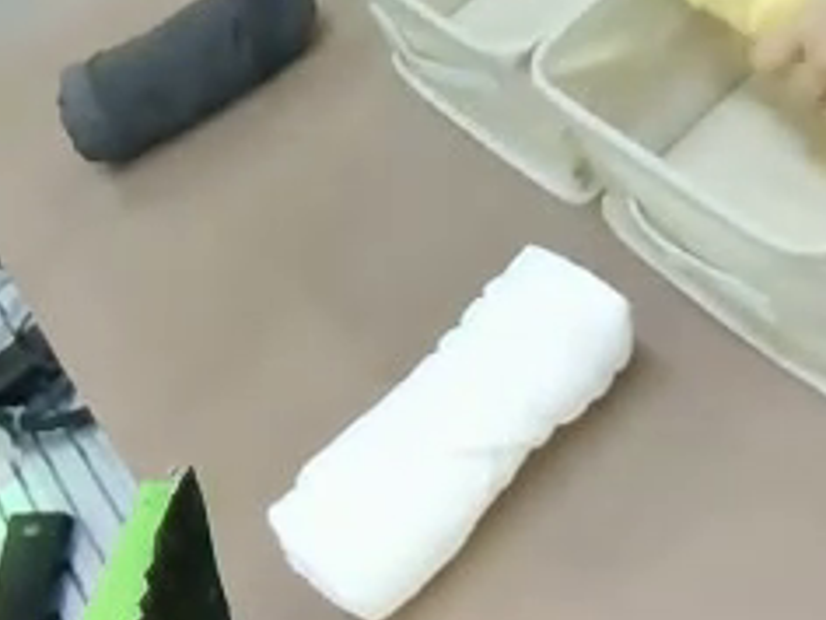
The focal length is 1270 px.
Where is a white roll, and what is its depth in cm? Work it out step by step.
Position in the image: (397, 495)
Edge pixels: (308, 581), (604, 284)
Size in pixels = sqrt((604 - 308)^2 + (581 - 284)^2) = 419 px
True size ≈ 21.5 cm
Depth = focal length * true size / size in pixels = 1270 * 21.5 / 419 = 65.2 cm
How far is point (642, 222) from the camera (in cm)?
68.0
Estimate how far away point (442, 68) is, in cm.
78.7
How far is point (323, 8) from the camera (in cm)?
98.0
